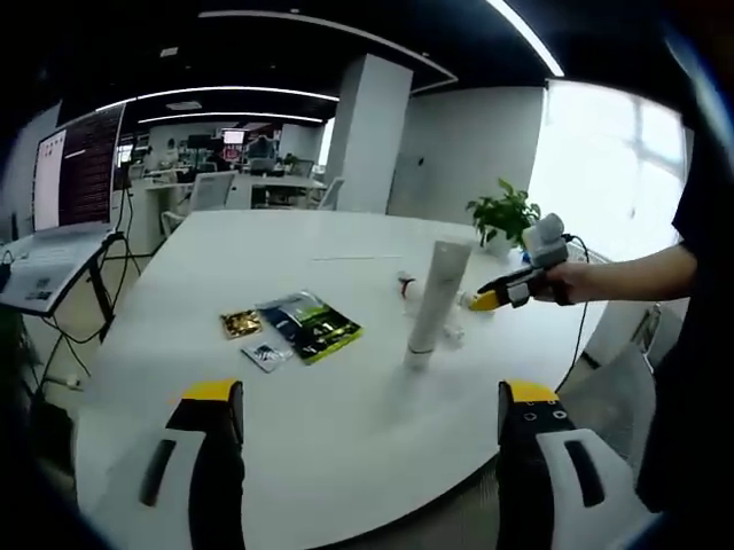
Input: Guess how far the spot at pixel (x=400, y=78) is from the lens. In feet, please. Round it. Format: JSON
Output: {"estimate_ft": 8}
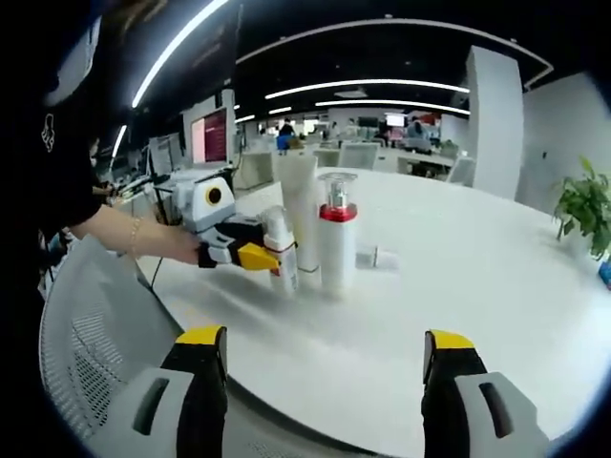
Input: Guess how far the spot at pixel (x=476, y=135) is from the lens. In feet, please. Round it. Format: JSON
Output: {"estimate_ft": 6}
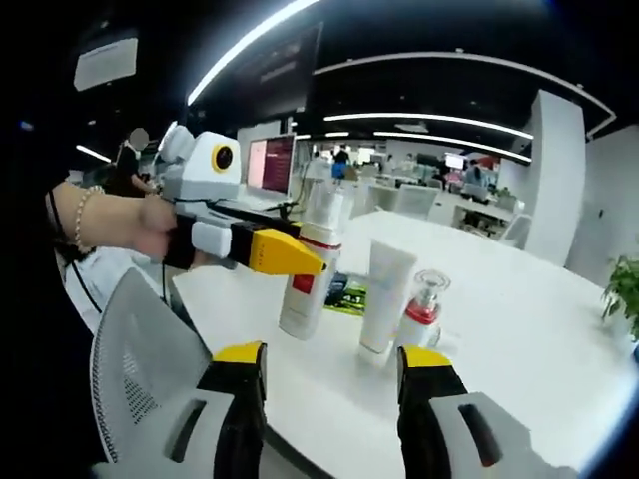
Input: Guess how far the spot at pixel (x=444, y=135) is from the lens. In feet, please. Round it. Format: JSON
Output: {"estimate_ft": 15}
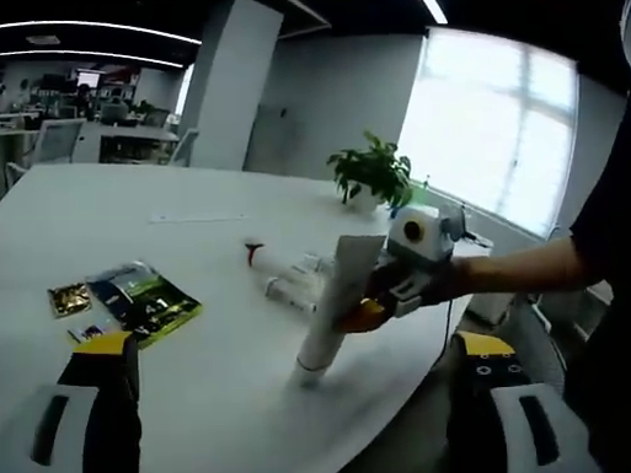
Input: Guess how far the spot at pixel (x=140, y=71) is from the lens. In feet, please. Round it. Format: JSON
Output: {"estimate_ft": 13}
